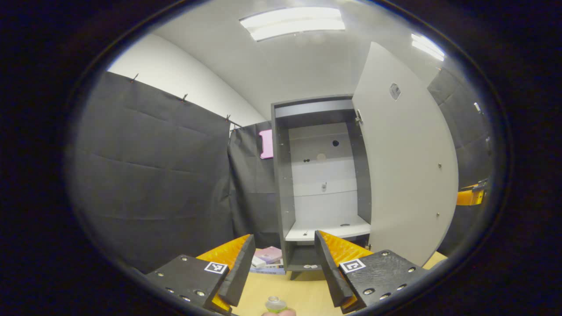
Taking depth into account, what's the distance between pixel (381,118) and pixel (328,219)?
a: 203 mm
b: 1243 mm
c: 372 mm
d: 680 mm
d
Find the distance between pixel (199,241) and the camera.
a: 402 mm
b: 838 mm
b
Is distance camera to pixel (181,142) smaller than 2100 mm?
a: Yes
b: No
a
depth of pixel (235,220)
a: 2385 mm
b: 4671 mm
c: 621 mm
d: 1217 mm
d
